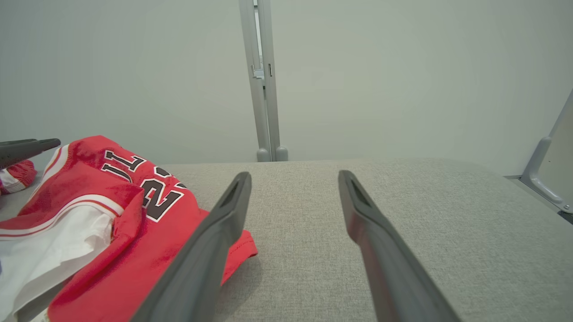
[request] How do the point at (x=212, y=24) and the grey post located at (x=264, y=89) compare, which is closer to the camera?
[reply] That's the point at (x=212, y=24).
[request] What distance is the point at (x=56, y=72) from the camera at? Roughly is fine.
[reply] Looks like 56 cm.
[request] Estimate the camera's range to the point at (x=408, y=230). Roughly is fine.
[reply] Close to 24 cm.
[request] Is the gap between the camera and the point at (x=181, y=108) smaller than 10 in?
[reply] nope
